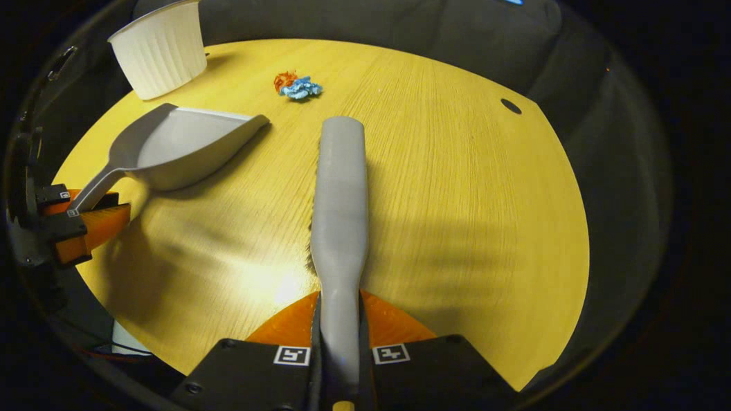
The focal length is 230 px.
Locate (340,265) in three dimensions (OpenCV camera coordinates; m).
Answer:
(-0.012, 0.034, 0.108)

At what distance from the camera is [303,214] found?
18.5cm

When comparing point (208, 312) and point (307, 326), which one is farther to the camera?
point (208, 312)

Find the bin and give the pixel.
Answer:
(161, 48)

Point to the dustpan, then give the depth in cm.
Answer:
(181, 149), 20.9 cm

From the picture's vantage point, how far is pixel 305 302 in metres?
0.111

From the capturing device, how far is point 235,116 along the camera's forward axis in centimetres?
23.9

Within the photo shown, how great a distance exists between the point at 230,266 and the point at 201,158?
12.2cm

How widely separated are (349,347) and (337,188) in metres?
0.097

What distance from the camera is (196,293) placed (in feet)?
0.444

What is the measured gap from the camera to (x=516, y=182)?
0.244 metres

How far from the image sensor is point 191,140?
0.712 ft

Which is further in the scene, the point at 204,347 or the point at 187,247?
the point at 187,247

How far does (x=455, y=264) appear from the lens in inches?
7.10

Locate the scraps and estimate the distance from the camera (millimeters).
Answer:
(299, 88), 259 millimeters

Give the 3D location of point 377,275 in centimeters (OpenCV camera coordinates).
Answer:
(1.1, 6.3, 16.8)

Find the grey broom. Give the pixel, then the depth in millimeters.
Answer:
[339,187], 127 millimeters

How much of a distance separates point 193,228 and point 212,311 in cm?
9.0

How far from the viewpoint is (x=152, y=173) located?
0.143 meters

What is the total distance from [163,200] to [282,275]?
0.565 ft

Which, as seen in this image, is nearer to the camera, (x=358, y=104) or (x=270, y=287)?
(x=270, y=287)
